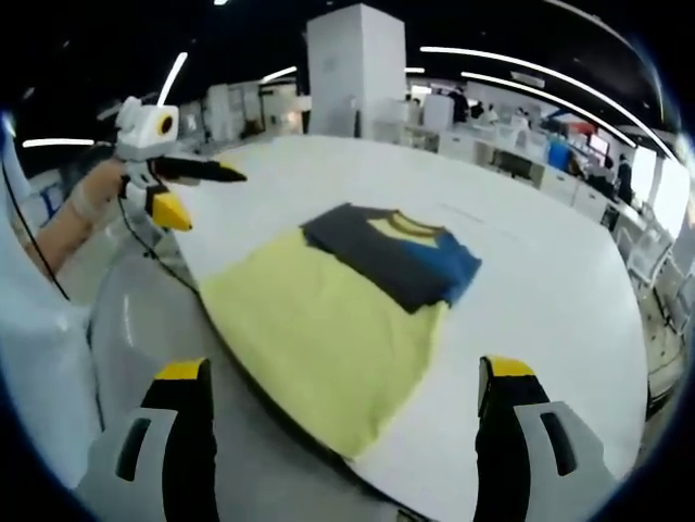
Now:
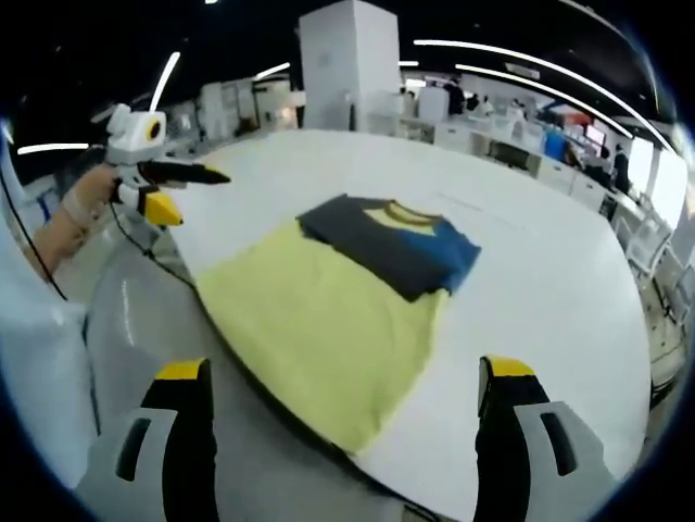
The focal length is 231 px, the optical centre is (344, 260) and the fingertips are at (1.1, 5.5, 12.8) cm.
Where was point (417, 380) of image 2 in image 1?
[416, 388]
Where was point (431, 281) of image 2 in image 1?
[432, 293]
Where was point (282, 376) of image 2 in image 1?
[283, 380]
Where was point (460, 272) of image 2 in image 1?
[461, 284]
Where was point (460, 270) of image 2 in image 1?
[461, 282]
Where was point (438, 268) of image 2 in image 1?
[439, 279]
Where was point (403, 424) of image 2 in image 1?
[402, 429]
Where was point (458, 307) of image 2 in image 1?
[458, 318]
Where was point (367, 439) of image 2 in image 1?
[365, 445]
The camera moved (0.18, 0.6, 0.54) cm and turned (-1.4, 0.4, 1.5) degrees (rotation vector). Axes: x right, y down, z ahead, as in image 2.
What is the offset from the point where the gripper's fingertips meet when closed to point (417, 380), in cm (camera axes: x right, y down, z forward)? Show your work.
Same point in image 1: (416, 388)
Lens distortion: too large to triangulate
Depth ≈ 21.6 cm
Right of the camera ≈ 7.9 cm
Down from the camera ≈ 12.8 cm
Offset = (right, down, depth) − fingertips = (7.9, 12.8, 21.6) − (1.1, 5.5, 12.8) = (6.8, 7.3, 8.8) cm
Would the fingertips close on that exact spot? no
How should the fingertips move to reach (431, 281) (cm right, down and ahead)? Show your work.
Same point in image 1: (432, 293)
Lens distortion: small
Corrected for the turn = (432, 293) rotated by (1.4, -0.4, -1.5) degrees = (431, 285)
Disparity in y = 285 − 281 = 4 px, too small to triangulate
Depth ≈ 31.9 cm
Right of the camera ≈ 12.7 cm
Down from the camera ≈ 3.0 cm
Offset = (right, down, depth) − fingertips = (12.7, 3.0, 31.9) − (1.1, 5.5, 12.8) = (11.6, -2.5, 19.1) cm
Would the fingertips close on that exact spot? no
